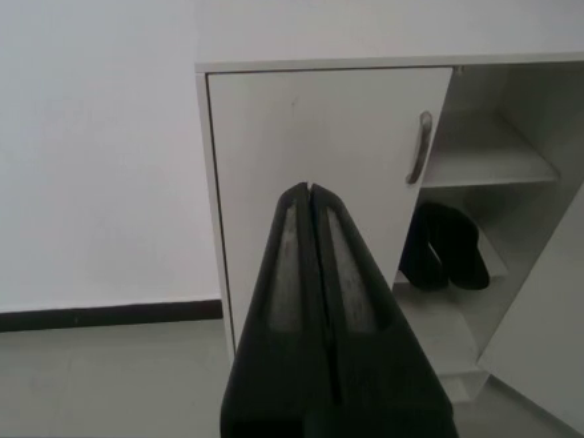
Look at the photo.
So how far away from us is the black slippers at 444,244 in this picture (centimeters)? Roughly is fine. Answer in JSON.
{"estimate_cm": 75}
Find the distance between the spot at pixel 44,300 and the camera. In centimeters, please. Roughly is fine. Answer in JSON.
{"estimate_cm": 90}
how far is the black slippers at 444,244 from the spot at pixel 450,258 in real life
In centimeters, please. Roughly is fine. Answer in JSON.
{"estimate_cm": 3}
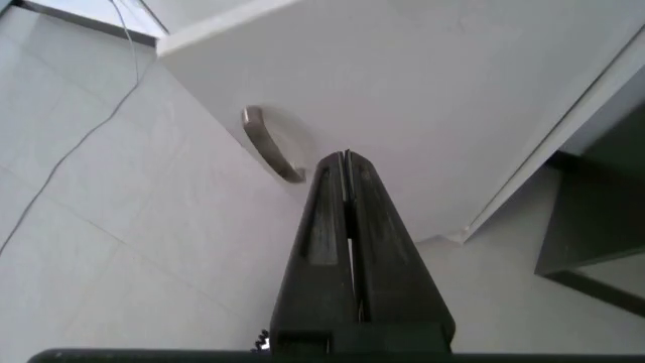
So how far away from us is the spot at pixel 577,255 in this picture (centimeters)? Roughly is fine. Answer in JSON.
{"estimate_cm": 60}
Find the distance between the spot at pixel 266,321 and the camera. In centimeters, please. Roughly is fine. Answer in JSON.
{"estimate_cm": 89}
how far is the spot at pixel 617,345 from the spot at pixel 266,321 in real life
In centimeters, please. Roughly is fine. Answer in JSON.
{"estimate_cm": 80}
